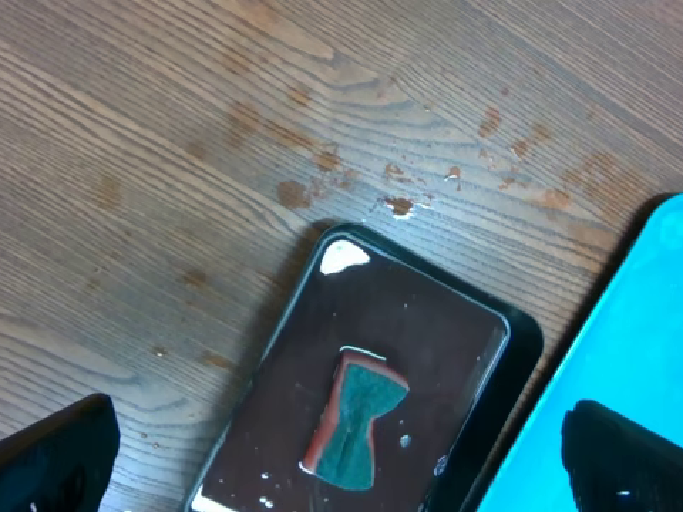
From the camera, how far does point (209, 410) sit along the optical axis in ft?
1.142

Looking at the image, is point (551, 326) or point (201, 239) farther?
point (551, 326)

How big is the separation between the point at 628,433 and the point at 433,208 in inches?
11.66

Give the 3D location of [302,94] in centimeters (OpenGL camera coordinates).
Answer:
(-2.9, 12.1, -34.6)

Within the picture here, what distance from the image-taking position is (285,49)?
13.47 inches

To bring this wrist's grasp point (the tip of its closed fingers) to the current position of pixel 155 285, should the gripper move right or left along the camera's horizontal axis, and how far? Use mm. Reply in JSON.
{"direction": "left", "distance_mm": 135}

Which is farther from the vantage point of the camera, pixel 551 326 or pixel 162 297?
pixel 551 326

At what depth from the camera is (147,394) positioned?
13.43 inches

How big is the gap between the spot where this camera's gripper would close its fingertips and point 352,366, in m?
0.260

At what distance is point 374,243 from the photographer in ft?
1.165

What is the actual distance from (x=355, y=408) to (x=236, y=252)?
14.6 cm

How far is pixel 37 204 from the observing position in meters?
0.324

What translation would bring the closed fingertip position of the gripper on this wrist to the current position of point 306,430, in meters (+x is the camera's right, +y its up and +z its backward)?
(-0.026, -0.100, -0.261)

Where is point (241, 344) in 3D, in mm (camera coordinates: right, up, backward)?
(-76, -67, -349)

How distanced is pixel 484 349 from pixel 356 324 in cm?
10.7

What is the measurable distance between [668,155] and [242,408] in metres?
0.407

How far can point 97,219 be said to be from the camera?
33.0 centimetres

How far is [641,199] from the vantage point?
1.275 ft

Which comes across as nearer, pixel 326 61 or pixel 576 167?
pixel 326 61

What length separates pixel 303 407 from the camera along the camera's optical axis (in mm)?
354

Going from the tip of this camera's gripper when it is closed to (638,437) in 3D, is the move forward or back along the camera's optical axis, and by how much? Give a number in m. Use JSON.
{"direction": "back", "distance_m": 0.020}

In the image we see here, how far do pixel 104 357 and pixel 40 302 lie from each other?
59mm

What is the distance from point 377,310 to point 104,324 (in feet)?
0.662

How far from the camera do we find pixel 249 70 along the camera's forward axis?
0.340 meters

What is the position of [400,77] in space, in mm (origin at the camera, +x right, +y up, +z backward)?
(45, 137, -355)
